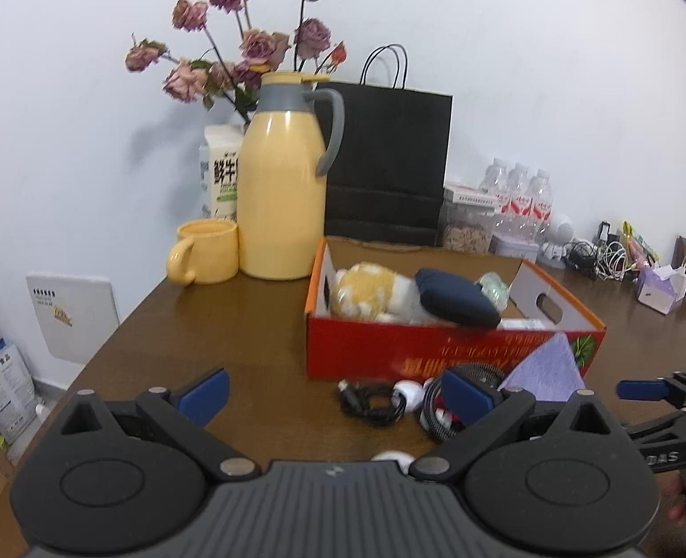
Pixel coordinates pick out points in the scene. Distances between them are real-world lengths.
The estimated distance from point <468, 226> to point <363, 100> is 31.4 cm.
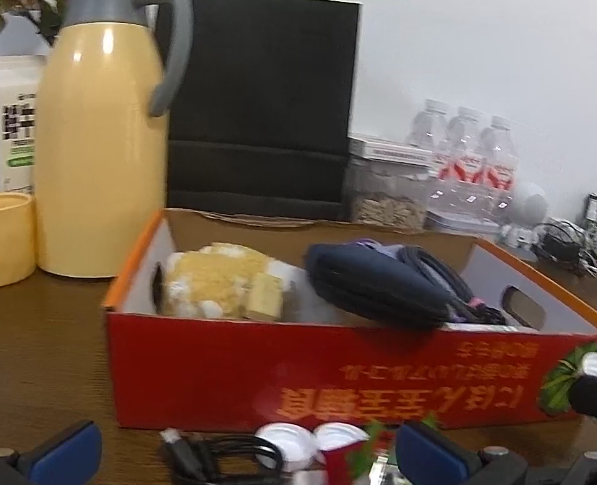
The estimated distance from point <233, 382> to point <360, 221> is 41.4 cm.
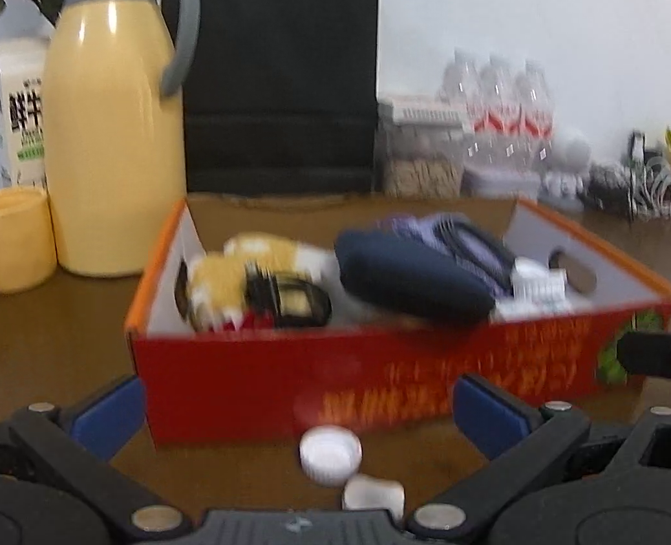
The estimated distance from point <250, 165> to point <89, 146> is 21.7 cm.
